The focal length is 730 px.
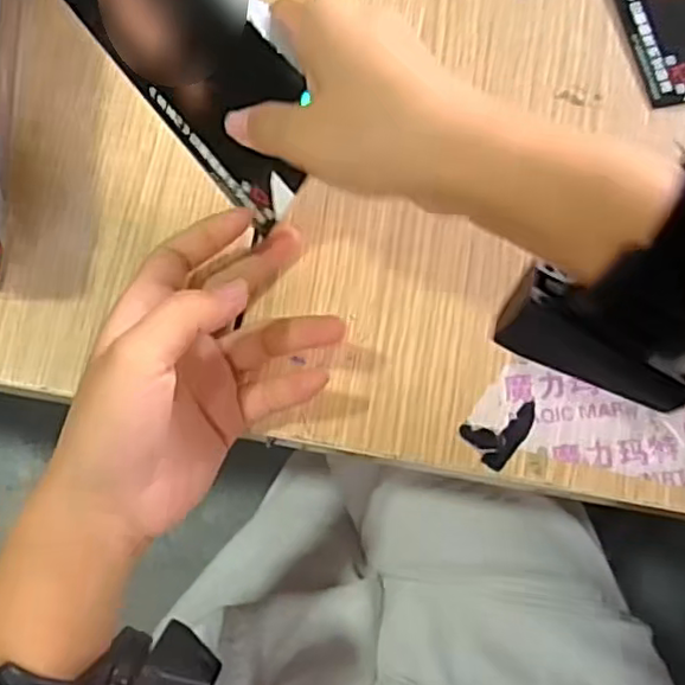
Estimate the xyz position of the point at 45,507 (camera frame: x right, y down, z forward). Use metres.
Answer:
(-0.107, 0.060, 0.252)

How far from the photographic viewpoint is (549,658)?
0.435 metres

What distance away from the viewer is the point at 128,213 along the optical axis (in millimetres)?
342

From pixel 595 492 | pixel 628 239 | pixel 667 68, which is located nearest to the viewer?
pixel 628 239

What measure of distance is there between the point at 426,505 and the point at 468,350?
16.5 cm

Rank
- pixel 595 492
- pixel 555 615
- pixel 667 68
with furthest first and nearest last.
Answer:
1. pixel 555 615
2. pixel 667 68
3. pixel 595 492

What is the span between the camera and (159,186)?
1.137 feet

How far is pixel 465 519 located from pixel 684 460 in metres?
0.158

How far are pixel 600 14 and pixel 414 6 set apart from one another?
0.094 meters

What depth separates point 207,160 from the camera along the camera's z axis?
0.324m

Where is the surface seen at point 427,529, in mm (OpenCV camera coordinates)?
(52, 119, 466)

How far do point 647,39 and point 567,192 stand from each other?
208mm

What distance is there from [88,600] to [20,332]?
130 millimetres

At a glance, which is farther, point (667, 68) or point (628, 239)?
point (667, 68)

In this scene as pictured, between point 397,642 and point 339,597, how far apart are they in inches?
1.79

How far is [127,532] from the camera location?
0.844 feet

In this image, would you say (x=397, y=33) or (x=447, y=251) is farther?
(x=447, y=251)

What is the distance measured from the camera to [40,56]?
36.2cm

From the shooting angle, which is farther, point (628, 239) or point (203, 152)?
point (203, 152)

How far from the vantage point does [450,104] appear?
0.229m

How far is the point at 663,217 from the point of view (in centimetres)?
21.0

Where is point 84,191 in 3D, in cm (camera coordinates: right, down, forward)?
(-12.6, -7.4, 34.6)

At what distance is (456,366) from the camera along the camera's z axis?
0.332m
